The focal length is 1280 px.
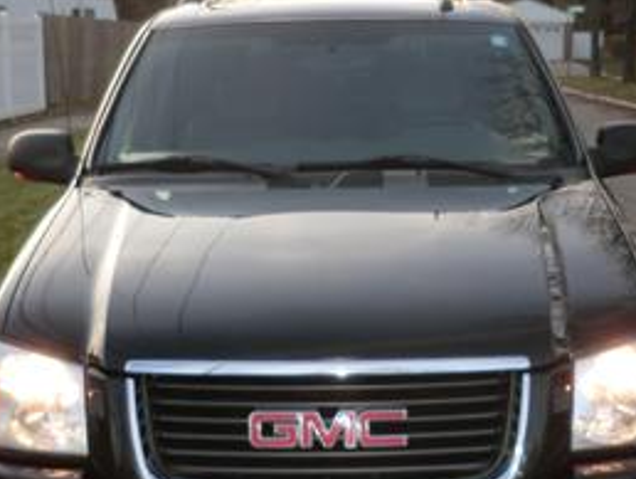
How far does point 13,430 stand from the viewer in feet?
10.0

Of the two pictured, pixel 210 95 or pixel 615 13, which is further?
pixel 615 13

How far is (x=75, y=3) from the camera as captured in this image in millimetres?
50709

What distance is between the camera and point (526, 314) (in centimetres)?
301

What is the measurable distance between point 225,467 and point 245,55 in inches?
84.2

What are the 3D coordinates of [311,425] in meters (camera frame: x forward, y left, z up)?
(2.86, 0.01, -0.42)

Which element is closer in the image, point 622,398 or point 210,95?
point 622,398

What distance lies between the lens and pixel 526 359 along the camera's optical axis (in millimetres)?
2901

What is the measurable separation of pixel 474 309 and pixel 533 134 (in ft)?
5.05

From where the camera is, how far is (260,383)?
287 centimetres

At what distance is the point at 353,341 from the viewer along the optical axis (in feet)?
9.52

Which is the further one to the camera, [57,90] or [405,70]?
[57,90]

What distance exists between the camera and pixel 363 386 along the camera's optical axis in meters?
2.86

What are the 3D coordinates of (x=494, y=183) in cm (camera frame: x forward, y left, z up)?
(403, -55, 17)

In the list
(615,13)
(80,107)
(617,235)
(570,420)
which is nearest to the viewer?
(570,420)

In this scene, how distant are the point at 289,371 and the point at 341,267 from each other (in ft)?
1.47

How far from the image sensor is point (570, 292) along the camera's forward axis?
10.3 ft

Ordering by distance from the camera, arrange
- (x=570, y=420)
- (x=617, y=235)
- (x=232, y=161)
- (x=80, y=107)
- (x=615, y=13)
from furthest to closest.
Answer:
(x=615, y=13) → (x=80, y=107) → (x=232, y=161) → (x=617, y=235) → (x=570, y=420)

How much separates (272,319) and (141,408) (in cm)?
36

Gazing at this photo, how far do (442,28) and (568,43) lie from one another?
226ft

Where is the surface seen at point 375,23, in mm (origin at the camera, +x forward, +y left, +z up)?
(4716, -211, 779)

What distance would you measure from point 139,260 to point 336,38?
1631mm

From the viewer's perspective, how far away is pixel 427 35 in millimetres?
4703
